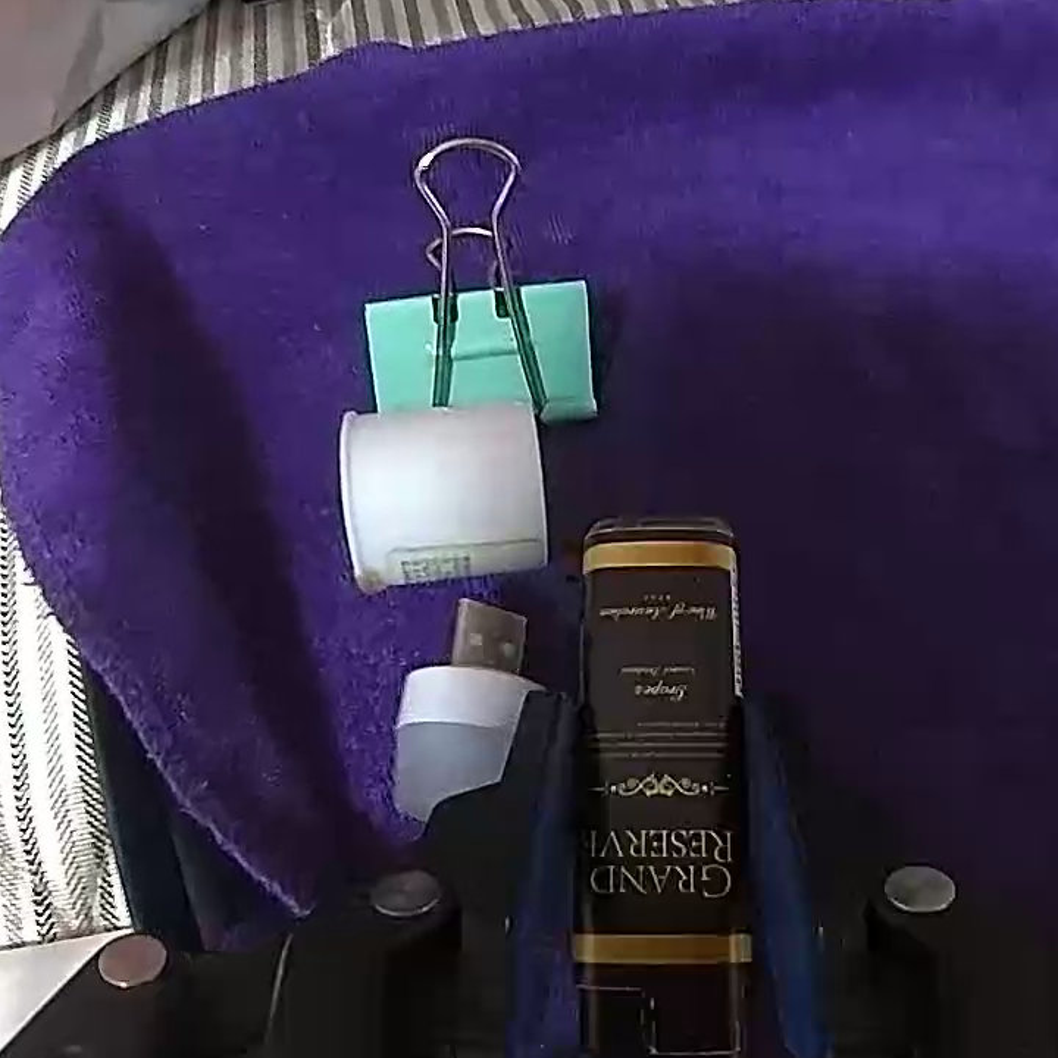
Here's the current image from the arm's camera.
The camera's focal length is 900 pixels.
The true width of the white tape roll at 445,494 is 31 mm.
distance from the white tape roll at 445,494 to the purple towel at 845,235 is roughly 120 mm
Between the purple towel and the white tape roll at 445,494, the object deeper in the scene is the purple towel.
